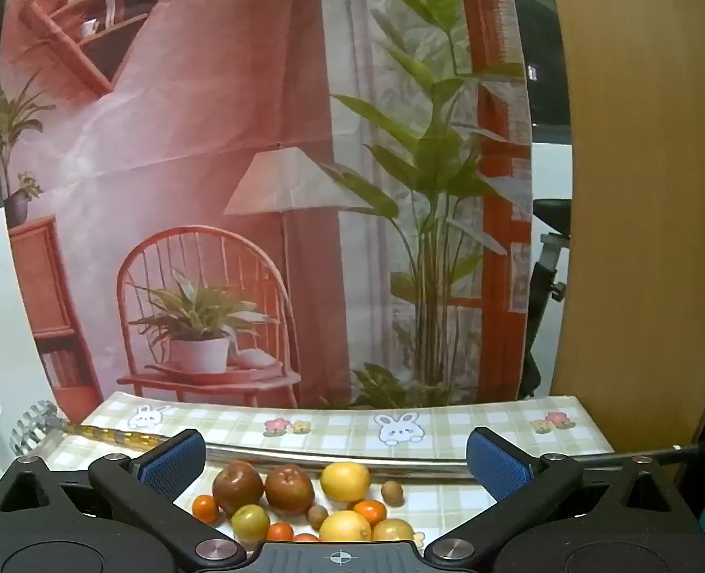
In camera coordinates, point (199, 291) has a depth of 80 cm.
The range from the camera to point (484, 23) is 64 cm.
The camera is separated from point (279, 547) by 5 cm.
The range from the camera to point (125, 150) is 71 cm.
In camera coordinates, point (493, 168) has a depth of 72 cm.
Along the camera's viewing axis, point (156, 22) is 63 cm out.
